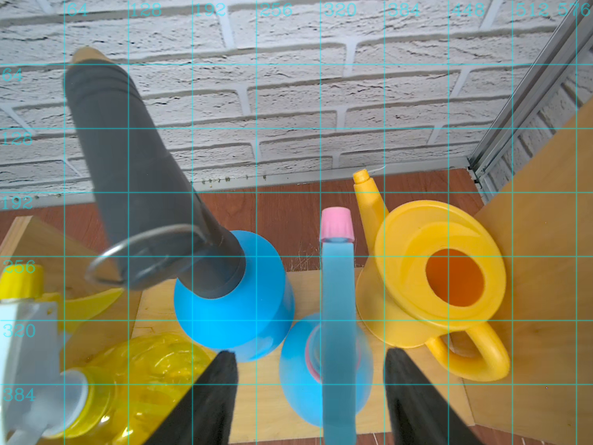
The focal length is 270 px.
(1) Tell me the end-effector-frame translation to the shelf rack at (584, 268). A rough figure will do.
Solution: Right 14 cm; up 0 cm; forward 5 cm.
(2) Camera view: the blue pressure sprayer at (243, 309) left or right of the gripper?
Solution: Left.
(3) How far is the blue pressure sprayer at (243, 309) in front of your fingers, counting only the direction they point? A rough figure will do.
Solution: 8 cm.
